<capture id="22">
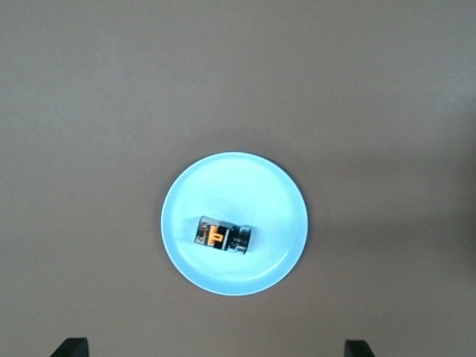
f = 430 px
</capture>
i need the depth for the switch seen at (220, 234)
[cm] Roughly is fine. 53 cm
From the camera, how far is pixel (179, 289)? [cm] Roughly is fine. 58 cm
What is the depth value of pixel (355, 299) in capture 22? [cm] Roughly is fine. 57 cm
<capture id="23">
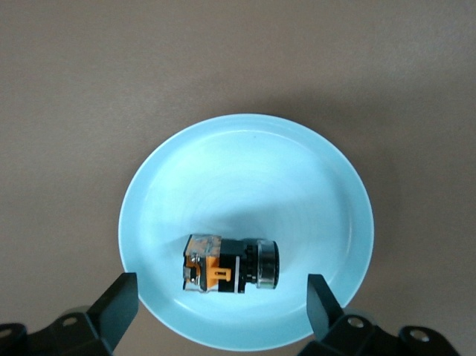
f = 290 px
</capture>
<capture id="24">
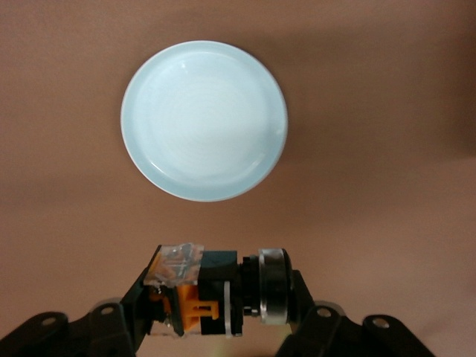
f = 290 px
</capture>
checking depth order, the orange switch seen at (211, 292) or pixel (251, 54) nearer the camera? the orange switch seen at (211, 292)
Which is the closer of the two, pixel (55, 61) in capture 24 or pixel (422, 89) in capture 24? pixel (55, 61) in capture 24
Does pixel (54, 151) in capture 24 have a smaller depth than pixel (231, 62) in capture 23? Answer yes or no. no
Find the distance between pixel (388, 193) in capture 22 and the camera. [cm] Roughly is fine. 55 cm
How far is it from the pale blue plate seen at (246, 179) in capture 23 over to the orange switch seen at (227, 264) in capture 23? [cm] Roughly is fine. 6 cm
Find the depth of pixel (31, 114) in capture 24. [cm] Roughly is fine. 32 cm
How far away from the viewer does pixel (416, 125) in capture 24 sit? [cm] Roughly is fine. 37 cm
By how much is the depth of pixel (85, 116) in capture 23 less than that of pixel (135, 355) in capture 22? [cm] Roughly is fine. 38 cm
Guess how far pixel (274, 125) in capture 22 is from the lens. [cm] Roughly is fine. 55 cm
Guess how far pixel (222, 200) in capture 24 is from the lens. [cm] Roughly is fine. 39 cm
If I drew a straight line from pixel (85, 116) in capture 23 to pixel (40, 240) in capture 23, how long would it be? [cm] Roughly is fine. 11 cm
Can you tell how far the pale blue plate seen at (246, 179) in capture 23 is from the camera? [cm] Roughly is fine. 21 cm
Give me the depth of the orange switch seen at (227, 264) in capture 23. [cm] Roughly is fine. 20 cm
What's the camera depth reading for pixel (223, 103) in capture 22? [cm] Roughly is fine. 55 cm
